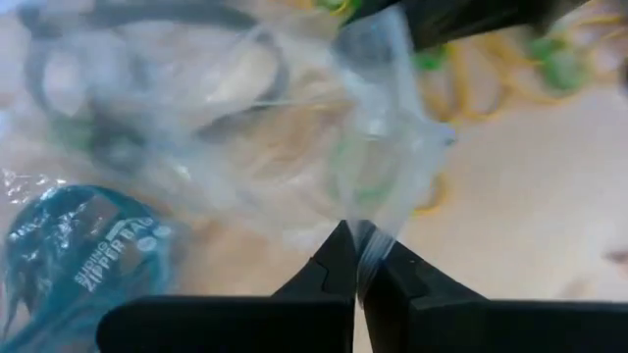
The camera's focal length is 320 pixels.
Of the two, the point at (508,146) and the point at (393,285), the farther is the point at (508,146).
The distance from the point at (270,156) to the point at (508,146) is 140 mm.
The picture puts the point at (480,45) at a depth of 194 mm.
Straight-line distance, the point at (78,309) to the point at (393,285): 146 mm.
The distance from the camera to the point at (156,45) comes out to 201 mm.
